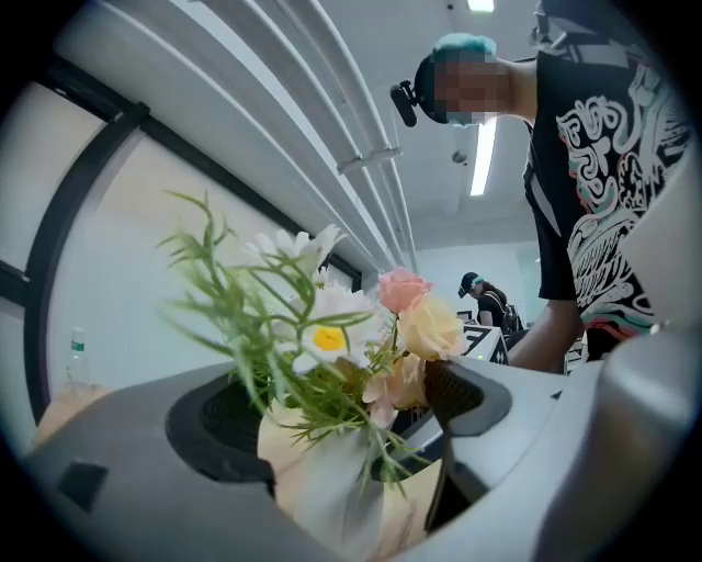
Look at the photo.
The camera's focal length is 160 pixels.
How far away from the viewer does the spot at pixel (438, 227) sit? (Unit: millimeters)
3306
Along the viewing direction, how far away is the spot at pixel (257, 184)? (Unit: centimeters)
89.8
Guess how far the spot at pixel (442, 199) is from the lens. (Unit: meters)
2.859
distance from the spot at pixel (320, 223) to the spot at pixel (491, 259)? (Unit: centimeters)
337.1
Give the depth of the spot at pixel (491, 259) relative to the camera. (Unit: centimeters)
271.3
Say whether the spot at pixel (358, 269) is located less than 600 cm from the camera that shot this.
yes
